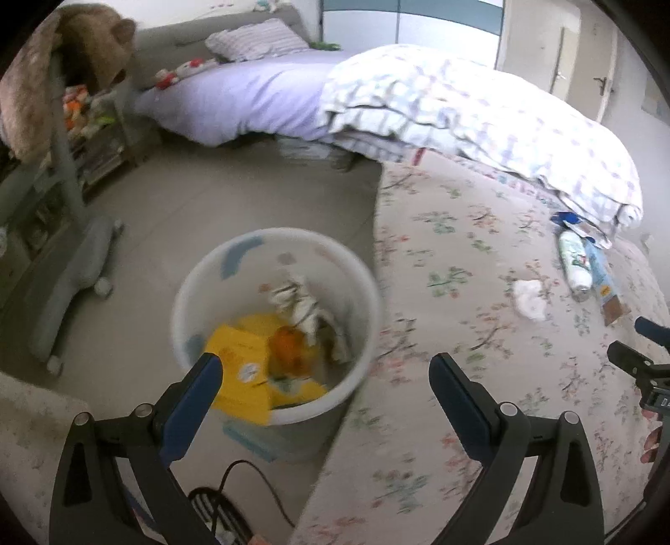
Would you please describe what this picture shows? A bedroom seen from a gripper's camera, with a bin of rubbish on the floor, a flower-patterned surface holding a few items, and a bed with lilac and checked bedding behind.
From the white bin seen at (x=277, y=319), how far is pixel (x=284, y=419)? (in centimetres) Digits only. 14.6
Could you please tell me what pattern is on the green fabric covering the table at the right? The fabric isn't green; it's cream with a floral pattern.
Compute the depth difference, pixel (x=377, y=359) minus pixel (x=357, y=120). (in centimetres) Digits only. -22.5
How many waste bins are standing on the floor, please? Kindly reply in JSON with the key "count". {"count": 1}
